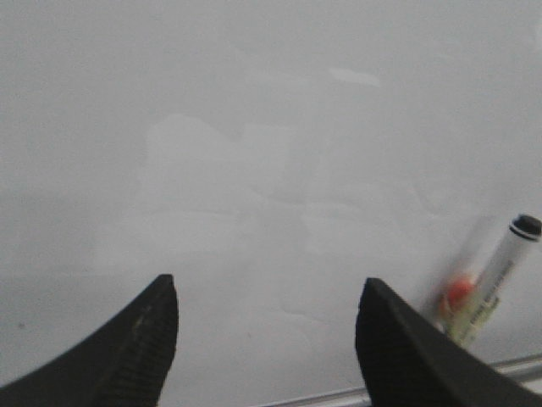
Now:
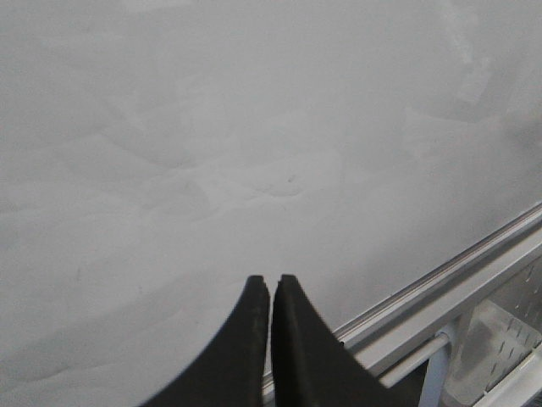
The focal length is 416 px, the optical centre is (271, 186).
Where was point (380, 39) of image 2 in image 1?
out of view
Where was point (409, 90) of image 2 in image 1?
out of view
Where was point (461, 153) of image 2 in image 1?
out of view
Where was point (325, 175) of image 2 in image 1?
[516, 272]
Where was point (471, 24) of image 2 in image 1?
out of view
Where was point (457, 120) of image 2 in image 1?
out of view
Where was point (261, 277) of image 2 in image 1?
on the gripper
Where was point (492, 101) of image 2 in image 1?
out of view
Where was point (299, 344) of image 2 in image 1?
on the gripper
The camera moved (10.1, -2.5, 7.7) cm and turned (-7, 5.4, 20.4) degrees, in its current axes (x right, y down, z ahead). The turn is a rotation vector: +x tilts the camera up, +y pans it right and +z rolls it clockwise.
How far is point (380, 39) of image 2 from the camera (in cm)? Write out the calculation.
Match in image 1: out of view, so can't triangulate
Estimated depth ~ 17.3 cm
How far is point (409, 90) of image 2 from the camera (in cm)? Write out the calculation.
Match in image 1: out of view, so can't triangulate
Estimated depth ~ 19.9 cm
